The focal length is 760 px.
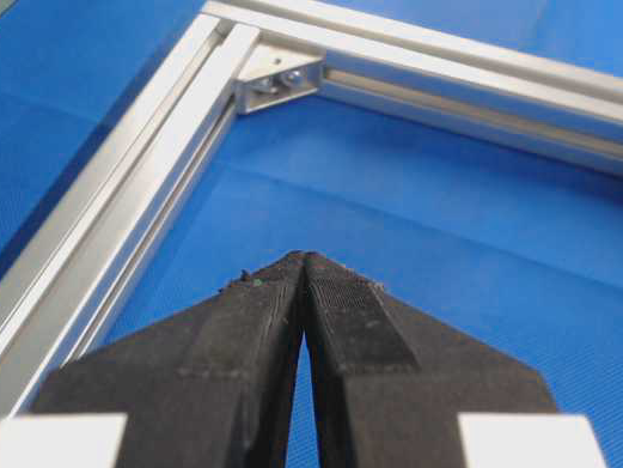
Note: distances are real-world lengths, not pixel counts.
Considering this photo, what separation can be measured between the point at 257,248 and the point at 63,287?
7.4 centimetres

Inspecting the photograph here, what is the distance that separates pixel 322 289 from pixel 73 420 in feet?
0.189

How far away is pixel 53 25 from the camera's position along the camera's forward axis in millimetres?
361

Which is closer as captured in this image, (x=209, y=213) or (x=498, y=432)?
(x=498, y=432)

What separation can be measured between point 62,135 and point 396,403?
0.908ft

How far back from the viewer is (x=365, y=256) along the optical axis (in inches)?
11.33

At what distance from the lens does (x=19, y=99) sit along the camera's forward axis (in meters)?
0.328

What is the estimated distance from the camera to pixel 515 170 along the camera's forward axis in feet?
1.057

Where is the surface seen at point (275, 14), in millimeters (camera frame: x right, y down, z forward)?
(-16, -97, 338)

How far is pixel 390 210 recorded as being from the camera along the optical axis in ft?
0.995

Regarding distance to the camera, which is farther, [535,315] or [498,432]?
[535,315]

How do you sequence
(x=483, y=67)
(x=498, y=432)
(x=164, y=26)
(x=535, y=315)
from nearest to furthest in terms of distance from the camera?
(x=498, y=432), (x=535, y=315), (x=483, y=67), (x=164, y=26)

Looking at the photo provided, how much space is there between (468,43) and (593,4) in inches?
4.82

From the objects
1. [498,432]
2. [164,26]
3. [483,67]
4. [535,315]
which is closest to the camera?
[498,432]

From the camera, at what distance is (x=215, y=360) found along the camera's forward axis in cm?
8.0

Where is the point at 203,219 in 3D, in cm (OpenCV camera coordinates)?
(-4.1, -0.6, 29.3)

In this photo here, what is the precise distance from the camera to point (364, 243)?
292 mm

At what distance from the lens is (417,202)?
0.307m

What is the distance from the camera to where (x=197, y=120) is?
0.290 metres

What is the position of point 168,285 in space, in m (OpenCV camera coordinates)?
(-0.051, 0.018, 0.272)

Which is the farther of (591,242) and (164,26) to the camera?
(164,26)

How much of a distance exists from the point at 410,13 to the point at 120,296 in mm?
216

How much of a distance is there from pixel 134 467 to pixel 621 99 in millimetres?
290
